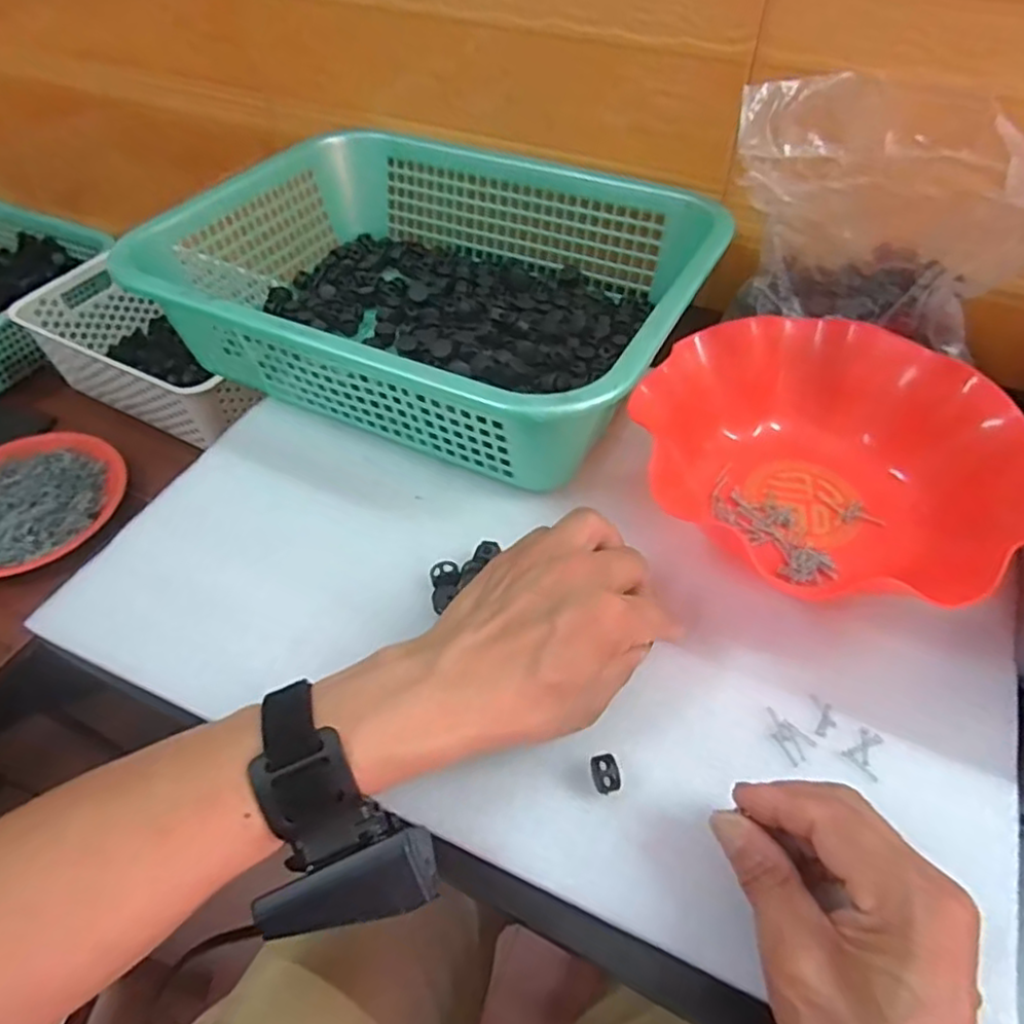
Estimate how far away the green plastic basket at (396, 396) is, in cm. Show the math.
Opposite edges: (118, 239), (612, 420)
Physical size ≈ 39.9 cm
Apparent size = sqrt((612 - 118)^2 + (420 - 239)^2) = 526 px
Focal length ≈ 700 px
Distance from the camera = focal length * physical size / apparent size = 700 * 39.9 / 526 = 53.1 cm
